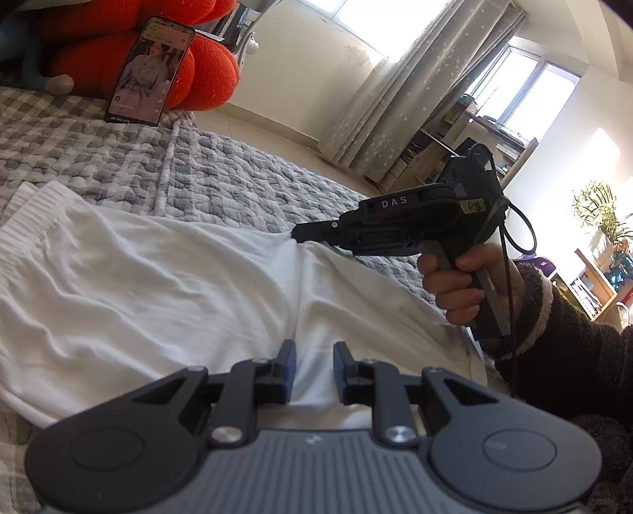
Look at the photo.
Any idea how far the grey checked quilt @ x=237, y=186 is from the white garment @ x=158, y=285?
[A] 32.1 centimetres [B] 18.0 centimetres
[B]
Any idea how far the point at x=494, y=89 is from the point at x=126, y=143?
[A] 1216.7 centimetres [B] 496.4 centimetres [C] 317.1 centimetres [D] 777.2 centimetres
[C]
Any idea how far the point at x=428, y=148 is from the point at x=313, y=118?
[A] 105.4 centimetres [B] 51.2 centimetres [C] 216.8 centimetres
[A]
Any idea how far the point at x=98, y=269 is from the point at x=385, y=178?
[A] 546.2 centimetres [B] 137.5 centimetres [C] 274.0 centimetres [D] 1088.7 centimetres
[C]
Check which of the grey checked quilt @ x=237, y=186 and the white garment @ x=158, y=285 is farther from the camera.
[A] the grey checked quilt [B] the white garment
[A]
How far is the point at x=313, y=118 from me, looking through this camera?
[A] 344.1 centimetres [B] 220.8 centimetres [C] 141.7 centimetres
[B]
